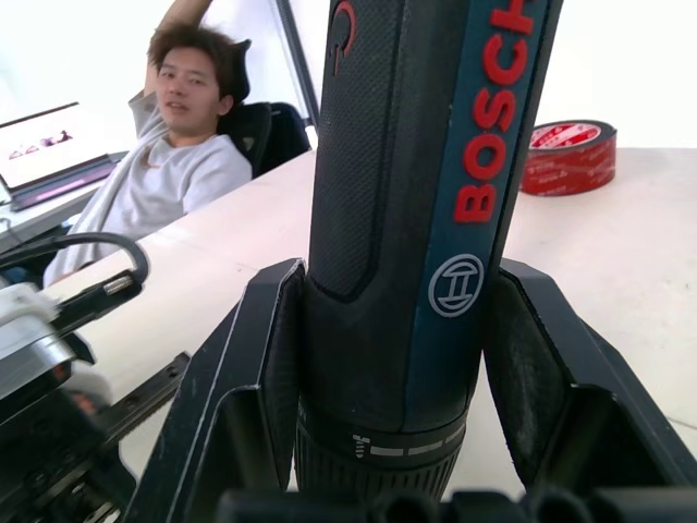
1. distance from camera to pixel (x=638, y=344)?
26.6 cm or so.
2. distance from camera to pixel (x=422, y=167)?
6.1 cm or so.
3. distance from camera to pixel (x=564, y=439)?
6.1 cm or so.
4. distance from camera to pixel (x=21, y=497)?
13.9 cm or so.
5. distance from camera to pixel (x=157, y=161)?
100.7 cm or so.
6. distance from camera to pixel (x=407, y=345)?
7.0 cm or so.
